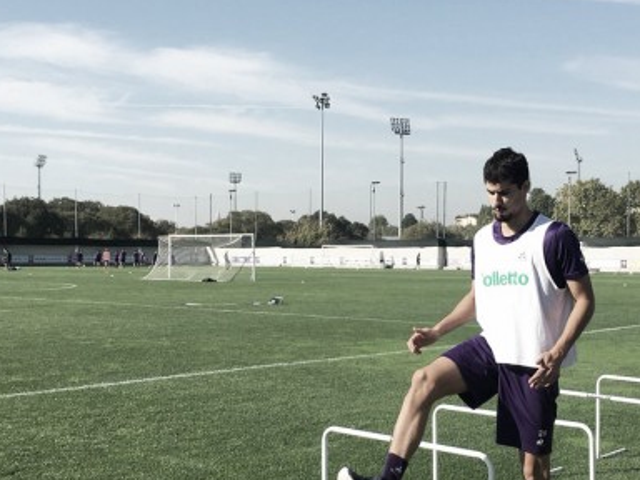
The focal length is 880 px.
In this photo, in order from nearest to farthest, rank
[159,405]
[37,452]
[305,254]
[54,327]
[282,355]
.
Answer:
1. [37,452]
2. [159,405]
3. [282,355]
4. [54,327]
5. [305,254]

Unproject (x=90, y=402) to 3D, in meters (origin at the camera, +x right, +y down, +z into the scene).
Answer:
(-2.55, 1.82, 10.10)

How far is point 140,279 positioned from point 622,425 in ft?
139

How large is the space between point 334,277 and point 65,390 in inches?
1576

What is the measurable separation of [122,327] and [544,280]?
52.7 feet

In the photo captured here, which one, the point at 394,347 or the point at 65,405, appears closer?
the point at 65,405

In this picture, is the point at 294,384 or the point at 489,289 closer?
the point at 489,289

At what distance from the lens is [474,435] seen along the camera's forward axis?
800cm

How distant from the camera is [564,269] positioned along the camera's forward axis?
14.0 ft

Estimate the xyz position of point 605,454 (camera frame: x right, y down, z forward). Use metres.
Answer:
(2.39, 1.80, 7.16)

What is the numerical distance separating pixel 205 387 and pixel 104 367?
2615 millimetres

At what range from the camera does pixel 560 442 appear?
769 centimetres

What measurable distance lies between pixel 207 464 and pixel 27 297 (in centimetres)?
2581

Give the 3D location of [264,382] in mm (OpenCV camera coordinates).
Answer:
(-708, 1836, 11400)

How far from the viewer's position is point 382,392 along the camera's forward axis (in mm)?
10574

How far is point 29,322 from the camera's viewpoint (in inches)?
825

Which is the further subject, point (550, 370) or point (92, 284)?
point (92, 284)

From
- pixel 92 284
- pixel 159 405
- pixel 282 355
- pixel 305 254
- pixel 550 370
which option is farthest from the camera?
pixel 305 254

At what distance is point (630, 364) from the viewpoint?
520 inches

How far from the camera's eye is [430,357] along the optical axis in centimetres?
1453

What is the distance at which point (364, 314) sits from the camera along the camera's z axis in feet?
76.1

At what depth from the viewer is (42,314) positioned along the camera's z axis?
23542 mm

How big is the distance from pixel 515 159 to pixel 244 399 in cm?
652
